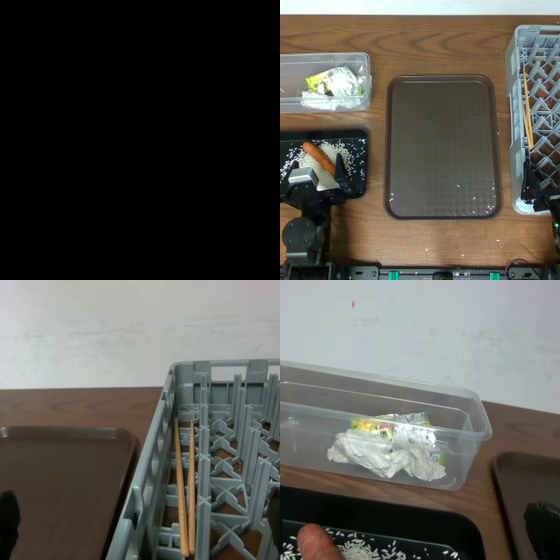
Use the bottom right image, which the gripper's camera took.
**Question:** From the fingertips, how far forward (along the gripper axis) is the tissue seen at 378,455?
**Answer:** Approximately 19.4cm.

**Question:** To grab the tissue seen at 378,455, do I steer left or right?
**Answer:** Left.

